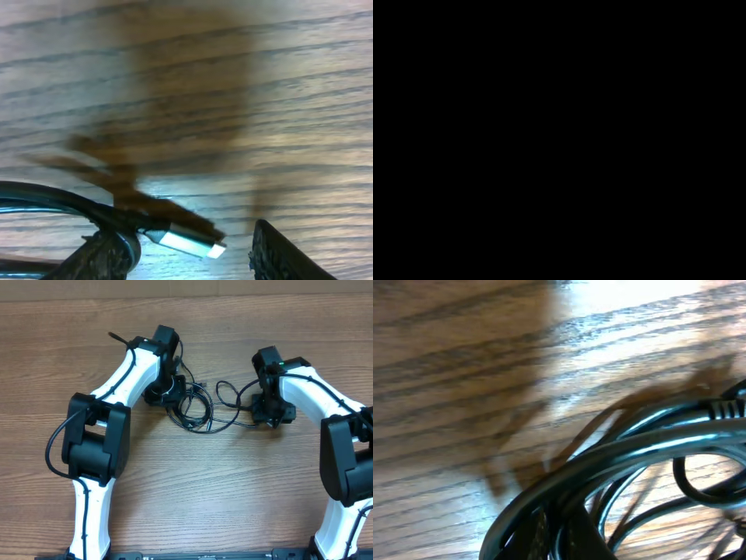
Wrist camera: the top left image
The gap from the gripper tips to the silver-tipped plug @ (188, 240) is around 0.5 centimeters.
